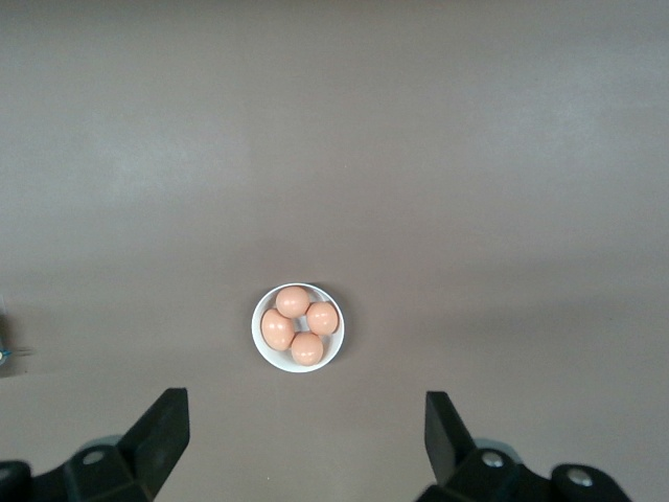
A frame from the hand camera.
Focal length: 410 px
How far to go forward till I'm level with the white bowl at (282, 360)? No need to be exact. Answer in a sentence.
Counting only the direction the gripper points, the white bowl is ahead of the jaw tips by 36cm.

Compute the lateral displacement of the white bowl from the center of the fingertips. No need to be exact. Answer in a sentence.
Measured left/right from the fingertips, the white bowl sits 6cm to the left.

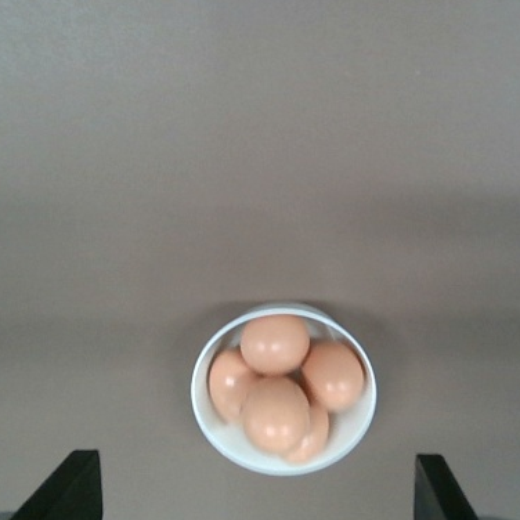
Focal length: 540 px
How far to go forward till I'm level with the white bowl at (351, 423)? No need to be exact. Answer in a sentence.
Counting only the direction the gripper points, the white bowl is ahead of the jaw tips by 19cm.

Compute the lateral displacement of the white bowl from the center of the fingertips. No need to be exact. Answer in a sentence.
Measured left/right from the fingertips, the white bowl sits 5cm to the right.

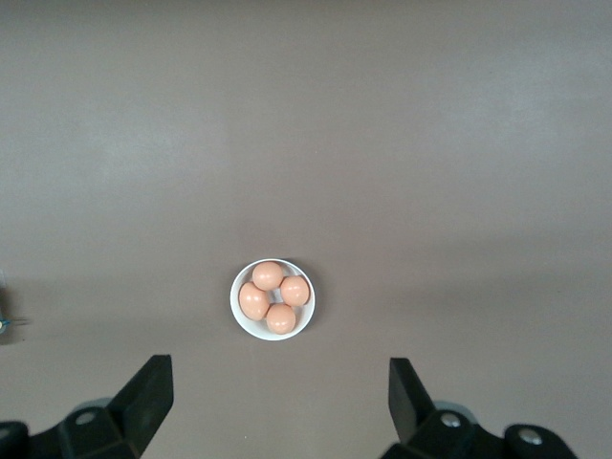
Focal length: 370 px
How far to go forward till I'm level with the white bowl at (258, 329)? No need to be exact. Answer in a sentence.
Counting only the direction the gripper points, the white bowl is ahead of the jaw tips by 36cm.

Compute the lateral displacement of the white bowl from the center of the fingertips. No need to be exact. Answer in a sentence.
Measured left/right from the fingertips, the white bowl sits 6cm to the left.

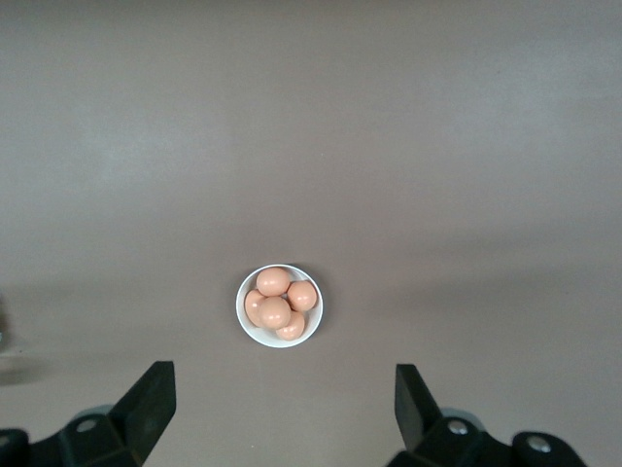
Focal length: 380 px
How far to go forward till I'm level with the white bowl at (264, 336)? No need to be exact. Answer in a sentence.
Counting only the direction the gripper points, the white bowl is ahead of the jaw tips by 35cm.

Compute the lateral displacement of the white bowl from the center of the fingertips. No need to be exact. Answer in a sentence.
Measured left/right from the fingertips, the white bowl sits 5cm to the left.

